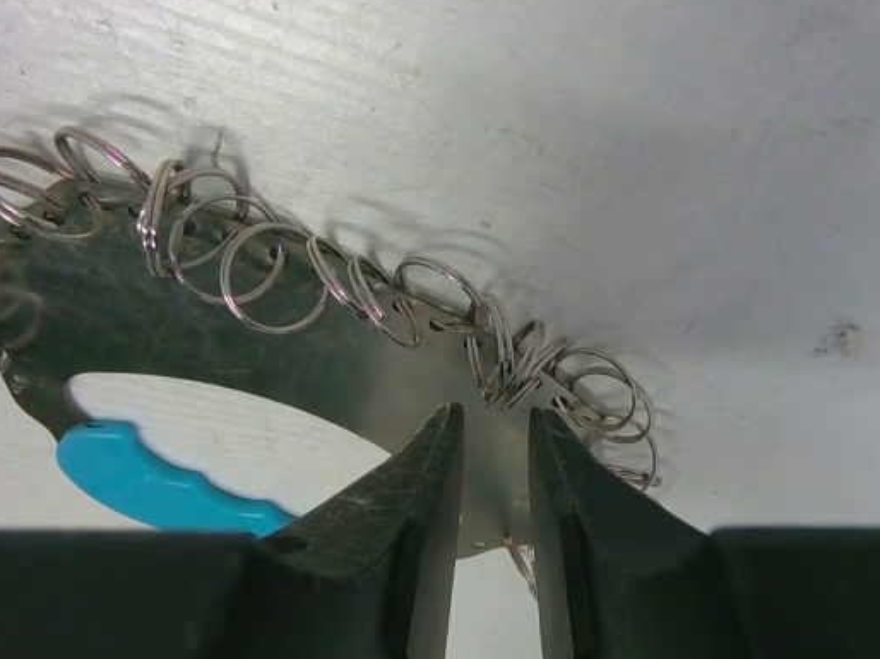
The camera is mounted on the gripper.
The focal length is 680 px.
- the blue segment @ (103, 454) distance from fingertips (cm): 12
